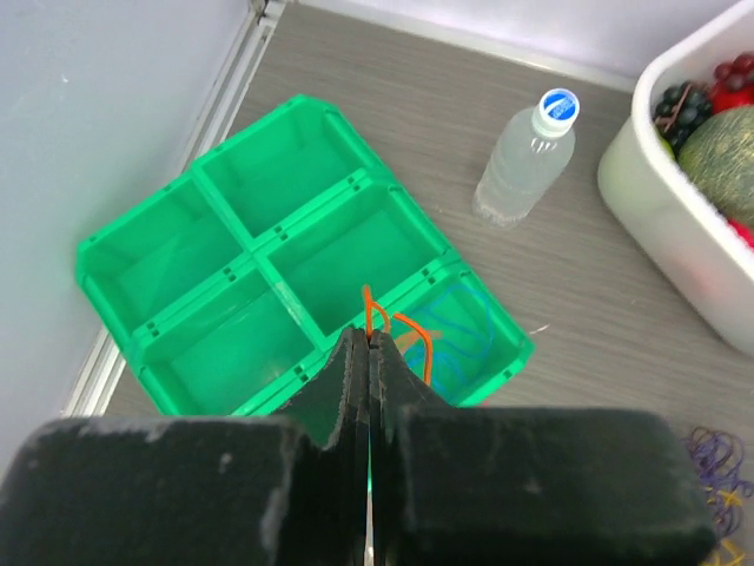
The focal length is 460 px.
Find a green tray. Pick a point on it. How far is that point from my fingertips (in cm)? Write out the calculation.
Where the fingertips would meet: pixel (367, 342), depth: about 14.9 cm
Green tray: pixel (224, 285), depth: about 44.6 cm
Forward = object depth - fingertip depth = 44.6 - 14.9 = 29.7 cm
Right of the fingertips: about -14.5 cm
Down from the fingertips: about -1.8 cm
Distance = sqrt(forward^2 + right^2 + down^2) = sqrt(29.7^2 + (-14.5)^2 + (-1.8)^2) = 33.1 cm
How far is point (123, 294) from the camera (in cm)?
52.1
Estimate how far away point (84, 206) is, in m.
0.47
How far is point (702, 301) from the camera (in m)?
0.48
